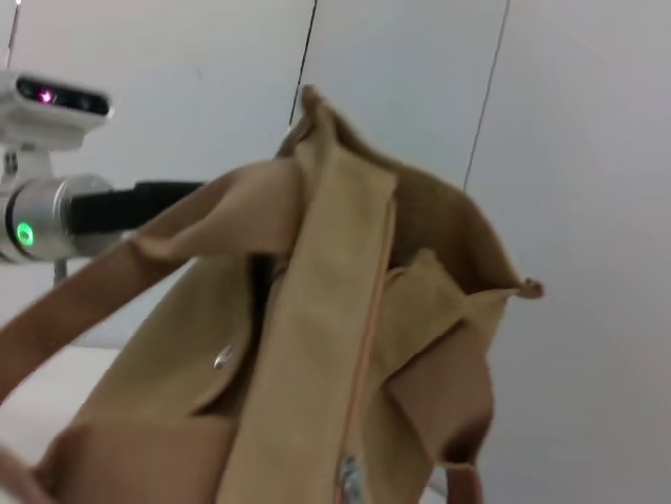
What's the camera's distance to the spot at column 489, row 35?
roughly 26.8 inches
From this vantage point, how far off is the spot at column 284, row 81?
roughly 40.4 inches
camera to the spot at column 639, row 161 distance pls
roughly 20.4 inches
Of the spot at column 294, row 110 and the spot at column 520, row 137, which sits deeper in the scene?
the spot at column 294, row 110
